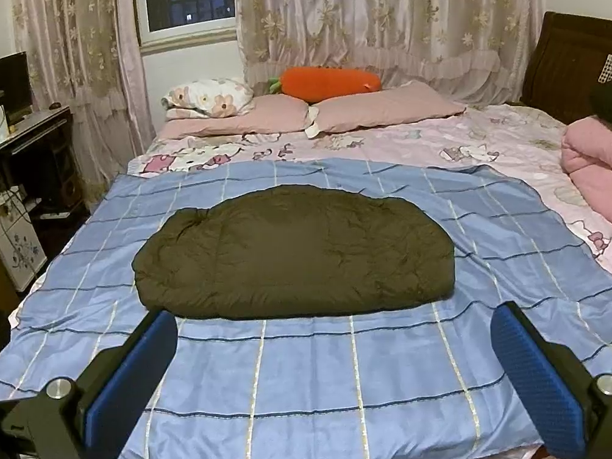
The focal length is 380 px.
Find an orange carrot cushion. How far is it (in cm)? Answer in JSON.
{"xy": [330, 84], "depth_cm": 179.7}
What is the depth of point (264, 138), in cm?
157.3
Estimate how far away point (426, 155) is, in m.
1.303
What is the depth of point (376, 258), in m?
0.700
